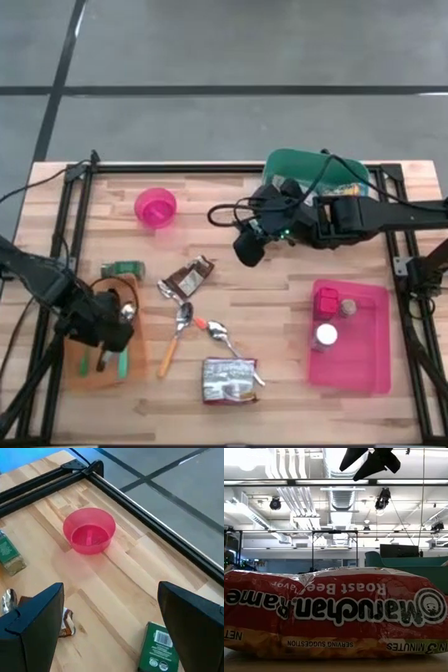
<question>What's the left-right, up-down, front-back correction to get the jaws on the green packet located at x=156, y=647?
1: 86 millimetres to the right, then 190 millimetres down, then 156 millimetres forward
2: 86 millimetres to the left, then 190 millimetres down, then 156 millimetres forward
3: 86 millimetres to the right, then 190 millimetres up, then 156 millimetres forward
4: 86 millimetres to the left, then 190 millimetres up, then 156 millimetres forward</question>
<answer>1</answer>
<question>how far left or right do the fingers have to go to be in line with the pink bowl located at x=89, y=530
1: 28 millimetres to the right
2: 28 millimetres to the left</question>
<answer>2</answer>
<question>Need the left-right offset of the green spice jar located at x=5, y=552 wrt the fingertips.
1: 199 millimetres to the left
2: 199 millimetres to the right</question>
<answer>1</answer>
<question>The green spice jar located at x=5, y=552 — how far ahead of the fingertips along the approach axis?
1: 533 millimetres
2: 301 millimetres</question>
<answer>2</answer>
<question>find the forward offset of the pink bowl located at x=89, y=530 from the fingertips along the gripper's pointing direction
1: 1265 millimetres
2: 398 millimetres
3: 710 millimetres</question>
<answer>2</answer>
